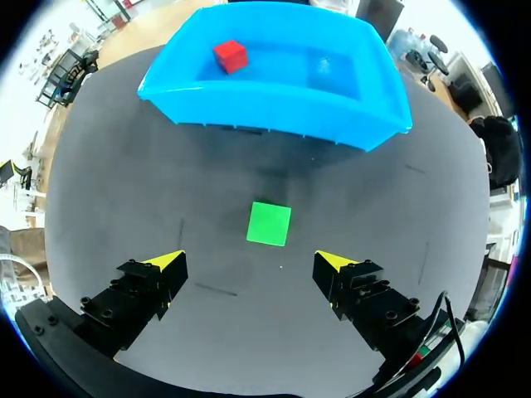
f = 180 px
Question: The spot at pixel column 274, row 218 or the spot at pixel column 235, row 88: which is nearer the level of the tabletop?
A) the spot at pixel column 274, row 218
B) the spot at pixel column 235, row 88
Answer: A

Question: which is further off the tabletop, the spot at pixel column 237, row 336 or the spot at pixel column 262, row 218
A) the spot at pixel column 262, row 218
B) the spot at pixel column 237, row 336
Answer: A

